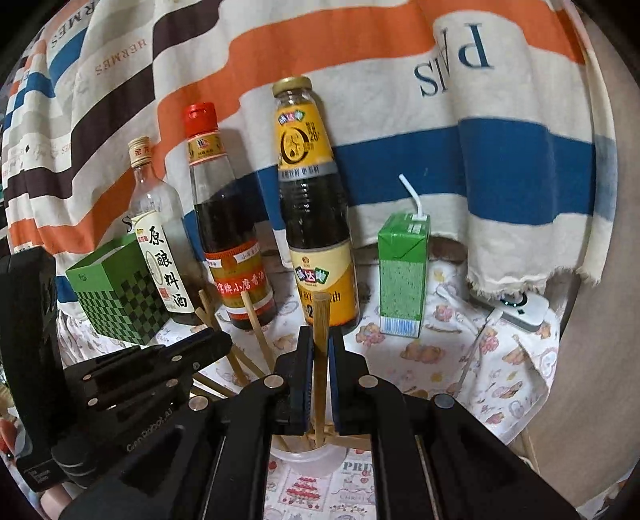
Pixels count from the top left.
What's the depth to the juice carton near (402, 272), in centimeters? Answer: 19.6 cm.
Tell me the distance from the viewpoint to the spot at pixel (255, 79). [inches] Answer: 6.5 in.
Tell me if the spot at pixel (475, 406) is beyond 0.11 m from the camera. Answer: Yes.
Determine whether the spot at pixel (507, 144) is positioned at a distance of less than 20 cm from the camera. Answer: Yes.
